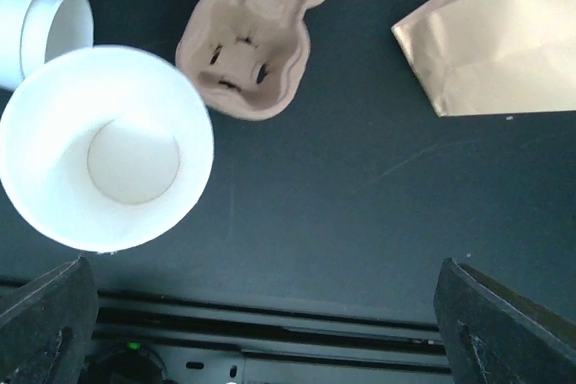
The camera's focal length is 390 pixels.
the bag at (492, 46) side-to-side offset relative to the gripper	17.8 centimeters right
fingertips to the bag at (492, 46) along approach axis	24.3 centimeters
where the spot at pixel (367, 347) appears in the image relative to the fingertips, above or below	below
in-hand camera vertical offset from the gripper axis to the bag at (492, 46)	1.0 centimeters up
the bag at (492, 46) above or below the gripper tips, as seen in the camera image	above
